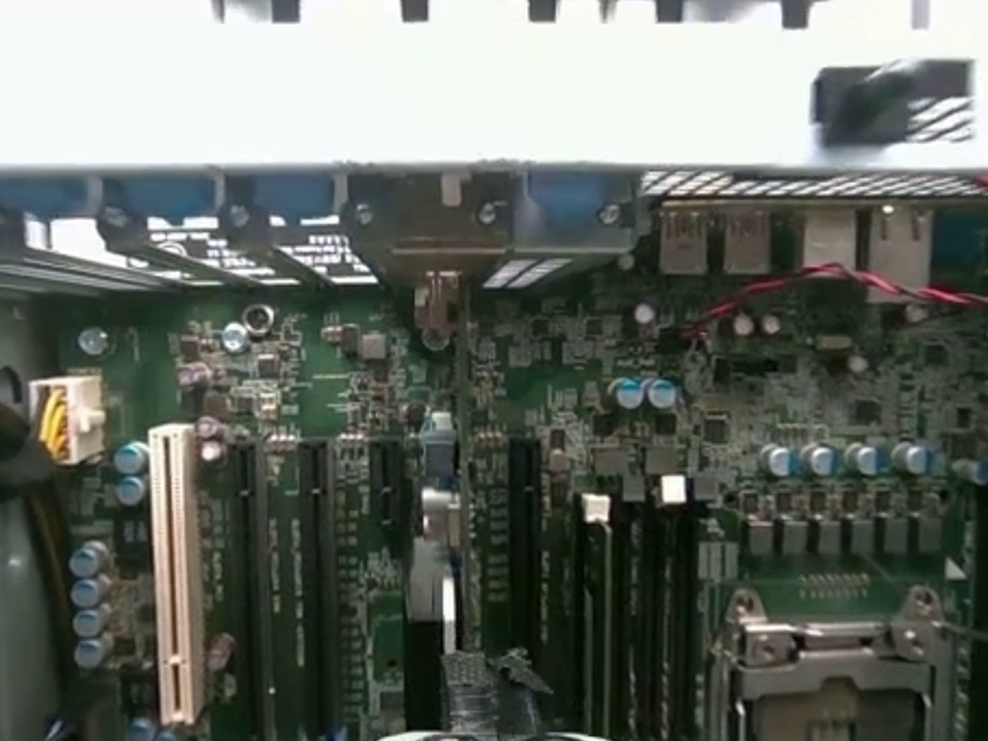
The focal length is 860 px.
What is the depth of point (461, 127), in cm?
10.0
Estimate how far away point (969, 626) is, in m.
0.263
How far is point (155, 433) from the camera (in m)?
0.240
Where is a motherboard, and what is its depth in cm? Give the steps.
Pixel: (682, 470)
Endpoints: (69, 479), (971, 522)
Apparent size = √((971 - 69)² + (522 - 479)²) = 903 px
True size ≈ 27.3 cm
Depth = focal length · true size / apparent size = 860 · 27.3 / 903 = 26.0 cm
